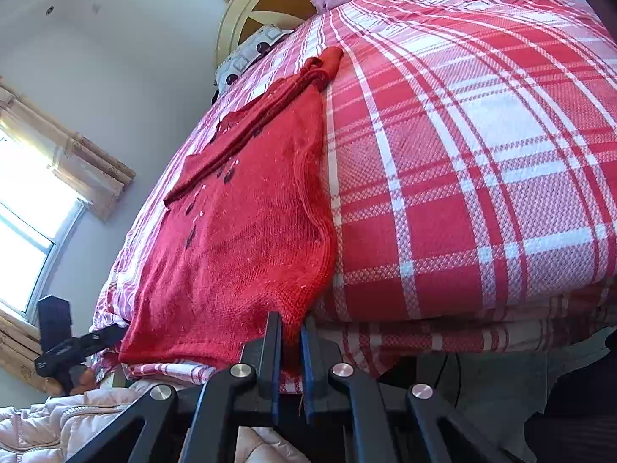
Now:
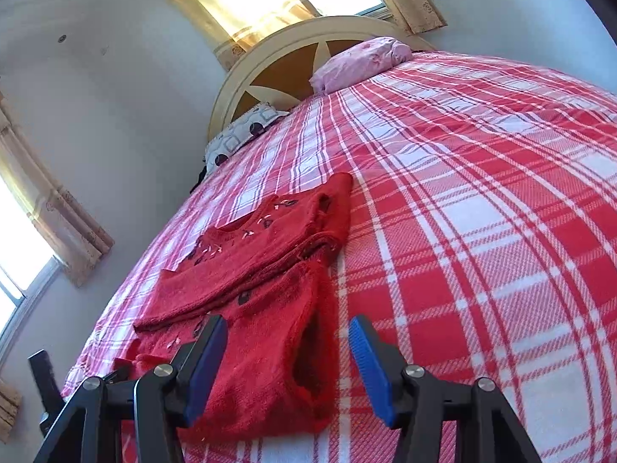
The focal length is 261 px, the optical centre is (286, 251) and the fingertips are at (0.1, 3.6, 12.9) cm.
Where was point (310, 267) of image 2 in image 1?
[307, 93]
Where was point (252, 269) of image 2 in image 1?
[263, 109]
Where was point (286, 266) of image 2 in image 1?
[289, 99]
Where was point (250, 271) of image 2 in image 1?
[261, 112]
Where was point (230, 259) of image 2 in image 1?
[246, 120]
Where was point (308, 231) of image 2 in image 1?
[303, 72]
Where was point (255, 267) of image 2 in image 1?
[265, 108]
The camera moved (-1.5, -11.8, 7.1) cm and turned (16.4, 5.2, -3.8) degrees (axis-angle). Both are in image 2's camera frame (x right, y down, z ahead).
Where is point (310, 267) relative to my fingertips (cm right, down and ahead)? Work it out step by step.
Match in image 1: (307, 93)
Lens distortion: too large to triangulate
Depth ≈ 23.5 cm
Right of the camera = (x - centre x) * depth / focal length = (310 - 286) * 23.5 / 261 = 2.2 cm
Down from the camera = (y - centre y) * depth / focal length = (267 - 251) * 23.5 / 261 = 1.4 cm
From the fingertips = (right, down, depth) - fingertips = (2.2, 1.4, 23.5) - (0.1, 3.6, 12.9) = (2.1, -2.2, 10.6) cm
Would closing now pinch that exact spot? no
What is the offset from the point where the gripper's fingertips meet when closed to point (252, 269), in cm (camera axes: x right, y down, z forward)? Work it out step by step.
Match in image 1: (263, 109)
Lens distortion: too large to triangulate
Depth ≈ 28.3 cm
Right of the camera = (x - centre x) * depth / focal length = (252 - 286) * 28.3 / 261 = -3.7 cm
Down from the camera = (y - centre y) * depth / focal length = (269 - 251) * 28.3 / 261 = 2.0 cm
From the fingertips = (right, down, depth) - fingertips = (-3.7, 2.0, 28.3) - (0.1, 3.6, 12.9) = (-3.8, -1.6, 15.4) cm
Would closing now pinch that exact spot? no
